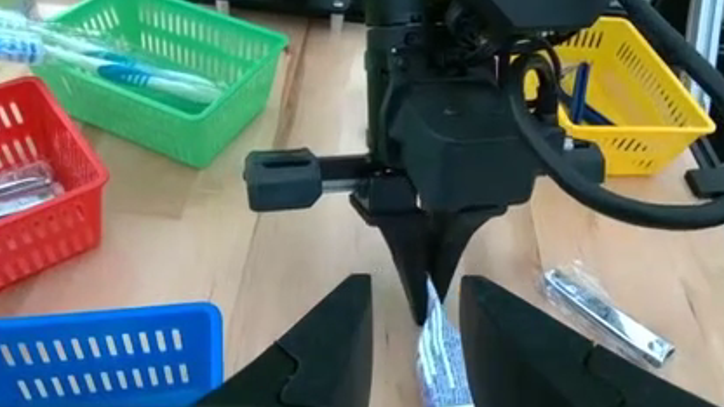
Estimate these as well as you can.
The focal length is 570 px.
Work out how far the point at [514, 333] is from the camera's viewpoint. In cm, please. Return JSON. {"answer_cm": 8}
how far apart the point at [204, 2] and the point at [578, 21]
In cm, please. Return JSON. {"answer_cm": 44}
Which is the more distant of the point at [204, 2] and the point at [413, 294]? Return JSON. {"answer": "point at [204, 2]"}
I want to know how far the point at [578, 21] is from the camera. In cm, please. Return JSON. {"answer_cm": 18}
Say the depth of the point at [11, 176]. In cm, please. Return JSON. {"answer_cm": 35}
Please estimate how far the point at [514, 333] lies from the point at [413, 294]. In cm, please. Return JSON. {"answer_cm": 22}
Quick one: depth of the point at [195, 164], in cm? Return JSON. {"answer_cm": 38}
